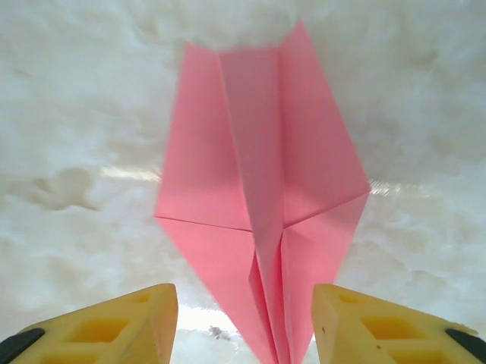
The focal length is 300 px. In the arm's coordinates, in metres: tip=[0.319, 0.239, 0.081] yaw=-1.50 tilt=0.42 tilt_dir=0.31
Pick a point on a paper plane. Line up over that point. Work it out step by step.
Paper plane: at (258, 175)
Going straight down, the gripper lands at: (257, 245)
Offset right in the picture ≈ 0.000 m
Offset up in the picture ≈ 0.038 m
Picture right, in the arm's axes = (cos(yaw), sin(yaw)) = (cos(-1.50), sin(-1.50)) = (0.071, -0.997)
Picture up, in the arm's axes = (-sin(yaw), cos(yaw)) = (0.997, 0.071)
Move = offset right × picture right + offset up × picture up = 0.000 × (0.071, -0.997) + 0.038 × (0.997, 0.071) = (0.038, 0.003) m
Goal = tip + move = (0.319, 0.239) + (0.038, 0.003) = (0.357, 0.242) m
Distance to move = √(0.038² + 0.003²) = 0.038 m
Lined up already (within 0.02 m)? 0.038 ≥ 0.02, so no
